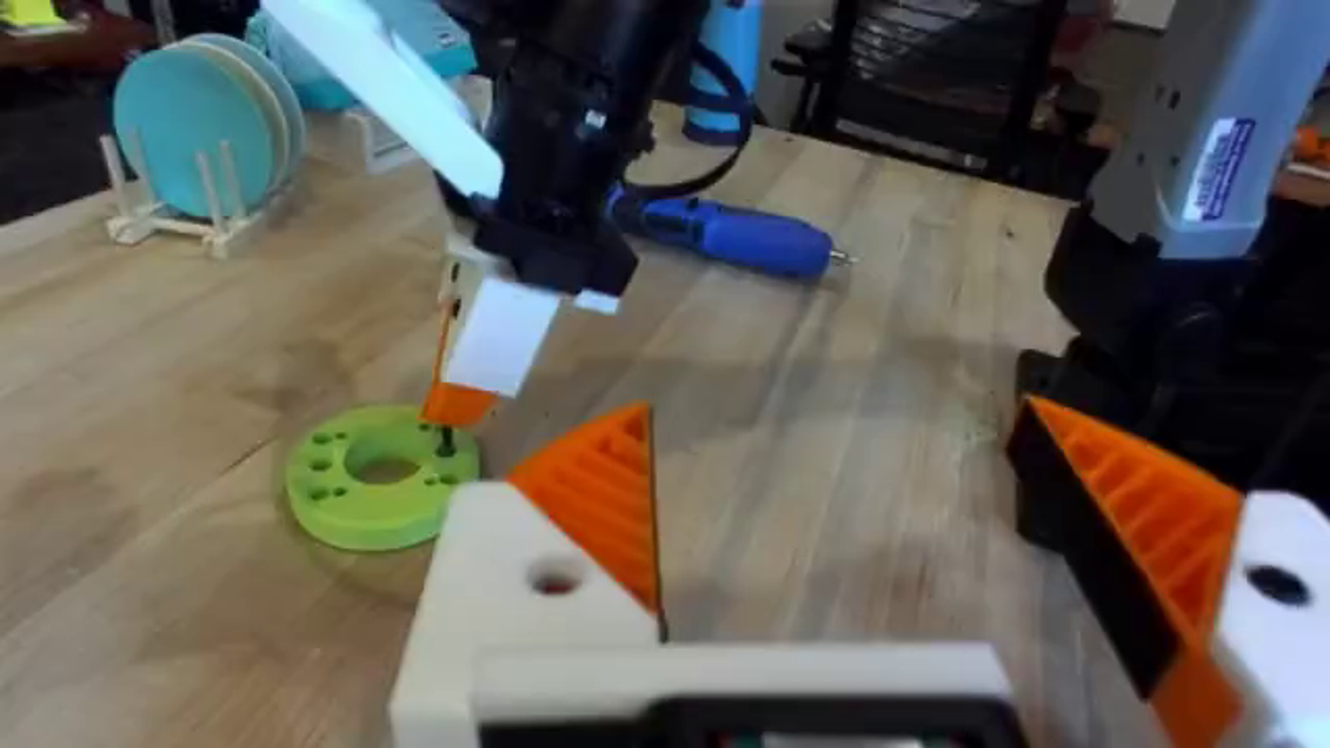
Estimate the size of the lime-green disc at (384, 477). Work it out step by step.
Real span ≈ 8.8 cm
Opposite edges: (285, 477), (476, 477)
Span in pixels = 476 - 285 = 191 px
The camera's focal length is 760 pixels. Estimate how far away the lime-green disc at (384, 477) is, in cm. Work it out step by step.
Depth = focal length · real span / span in pixels = 760 · 8.8 / 191 = 35.0 cm
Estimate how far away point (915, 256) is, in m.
0.69
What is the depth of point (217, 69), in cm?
52.7
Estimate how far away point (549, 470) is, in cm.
16.5
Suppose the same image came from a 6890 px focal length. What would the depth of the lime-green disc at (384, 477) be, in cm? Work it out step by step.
Depth = focal length · real span / span in pixels = 6890 · 8.8 / 191 = 317.4 cm
